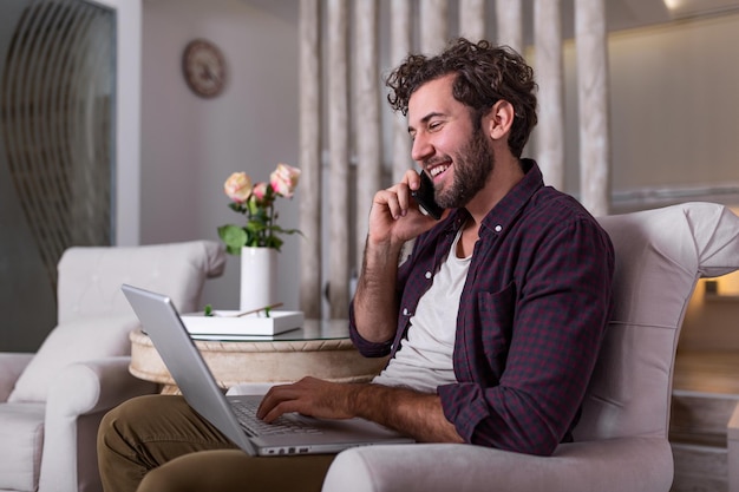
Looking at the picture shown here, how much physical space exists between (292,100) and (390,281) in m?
3.90

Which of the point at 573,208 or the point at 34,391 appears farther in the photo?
the point at 34,391

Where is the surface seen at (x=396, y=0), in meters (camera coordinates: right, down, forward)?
(0.11, -1.00, 3.10)

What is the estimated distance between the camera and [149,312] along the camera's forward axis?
128 cm

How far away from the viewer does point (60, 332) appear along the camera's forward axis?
273cm

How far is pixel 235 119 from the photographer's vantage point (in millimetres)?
4891

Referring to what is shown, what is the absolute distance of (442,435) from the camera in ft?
3.84

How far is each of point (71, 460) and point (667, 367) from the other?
1579mm

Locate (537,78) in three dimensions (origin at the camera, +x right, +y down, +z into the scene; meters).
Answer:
(0.62, -0.62, 2.80)

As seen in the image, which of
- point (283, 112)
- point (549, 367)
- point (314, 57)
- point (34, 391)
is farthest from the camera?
point (283, 112)

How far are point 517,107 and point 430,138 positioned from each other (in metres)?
0.19

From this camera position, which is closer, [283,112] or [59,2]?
[59,2]

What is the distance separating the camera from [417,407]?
121 cm

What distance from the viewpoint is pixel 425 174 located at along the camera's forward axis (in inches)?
65.9

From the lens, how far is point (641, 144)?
6.04 metres

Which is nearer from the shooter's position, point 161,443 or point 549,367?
point 549,367

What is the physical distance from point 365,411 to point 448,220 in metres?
0.53

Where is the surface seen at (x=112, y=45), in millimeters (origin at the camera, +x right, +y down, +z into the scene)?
(-1278, -999, 3789)

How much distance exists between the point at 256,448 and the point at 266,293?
4.14ft

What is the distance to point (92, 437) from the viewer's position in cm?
216

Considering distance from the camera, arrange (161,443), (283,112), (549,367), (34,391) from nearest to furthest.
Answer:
(549,367), (161,443), (34,391), (283,112)

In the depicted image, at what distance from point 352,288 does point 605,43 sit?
242cm

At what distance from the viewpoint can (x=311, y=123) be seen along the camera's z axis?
3.33 metres
